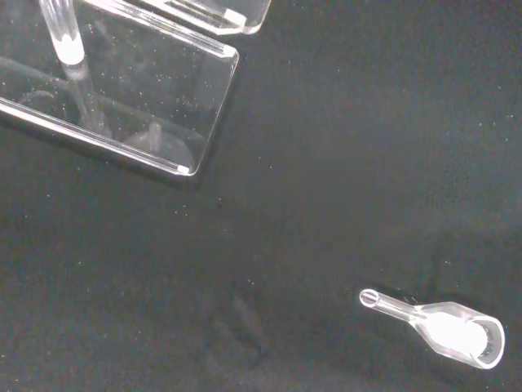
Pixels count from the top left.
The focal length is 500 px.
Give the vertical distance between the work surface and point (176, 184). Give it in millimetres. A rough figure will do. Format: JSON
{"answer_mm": 0}
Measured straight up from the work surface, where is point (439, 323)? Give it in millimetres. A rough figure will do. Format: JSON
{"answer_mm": 16}
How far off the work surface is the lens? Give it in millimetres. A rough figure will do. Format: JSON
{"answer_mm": 321}
